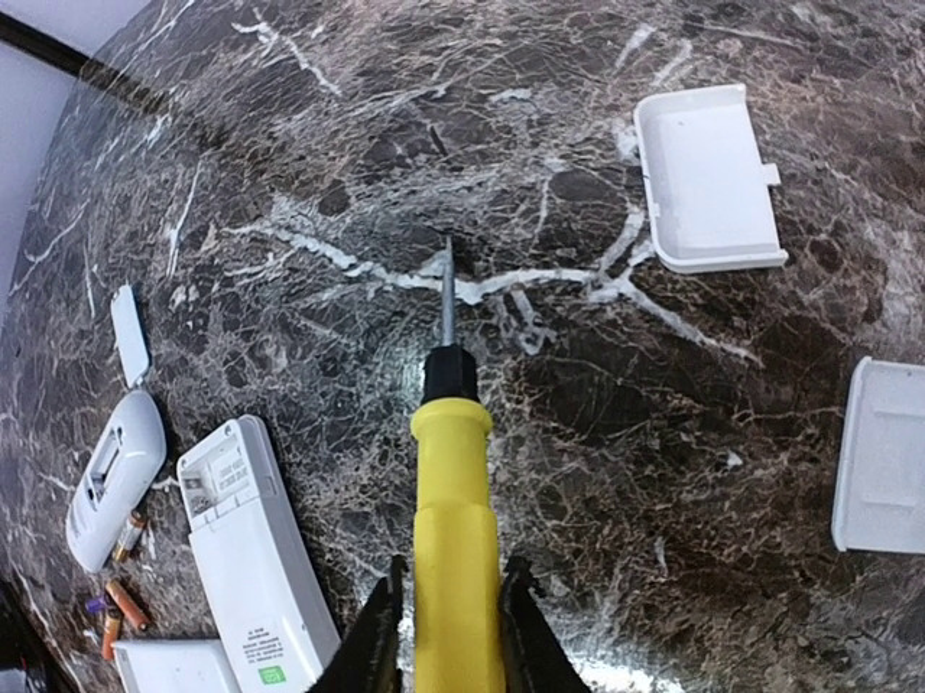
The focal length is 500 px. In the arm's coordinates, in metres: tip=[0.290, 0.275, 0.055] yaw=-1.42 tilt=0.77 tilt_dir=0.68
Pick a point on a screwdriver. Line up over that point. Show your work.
Screwdriver: pixel (457, 576)
Spot straight below the gripper: (450, 597)
Error right in the picture ≈ 0.007 m
Error up in the picture ≈ 0.009 m
Picture right, in the arm's axes = (cos(yaw), sin(yaw)) = (cos(-1.42), sin(-1.42)) = (0.150, -0.989)
Picture up, in the arm's axes = (-sin(yaw), cos(yaw)) = (0.989, 0.150)
Move = error right * picture right + error up * picture up = 0.007 * (0.150, -0.989) + 0.009 * (0.989, 0.150) = (0.010, -0.006) m
New position = tip + move = (0.290, 0.275) + (0.010, -0.006) = (0.300, 0.269) m
Length of the move = sqrt(0.010^2 + (-0.006)^2) = 0.012 m
Lined up to begin with (within 0.02 m)? 0.012 < 0.02, so yes
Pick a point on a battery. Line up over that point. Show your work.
Battery: pixel (136, 520)
Spot straight below the gripper: (450, 597)
Error right in the picture ≈ -0.205 m
Error up in the picture ≈ -0.014 m (measured parallel to the ground, though from here the point appears above the landing spot)
Picture right, in the arm's axes = (cos(yaw), sin(yaw)) = (cos(-1.42), sin(-1.42)) = (0.150, -0.989)
Picture up, in the arm's axes = (-sin(yaw), cos(yaw)) = (0.989, 0.150)
Move = error right * picture right + error up * picture up = -0.205 * (0.150, -0.989) + (-0.014) * (0.989, 0.150) = (-0.045, 0.201) m
New position = tip + move = (0.290, 0.275) + (-0.045, 0.201) = (0.245, 0.476) m
Length of the move = sqrt((-0.045)^2 + 0.201^2) = 0.206 m
Lined up to begin with (within 0.02 m)? 0.206 >= 0.02, so no
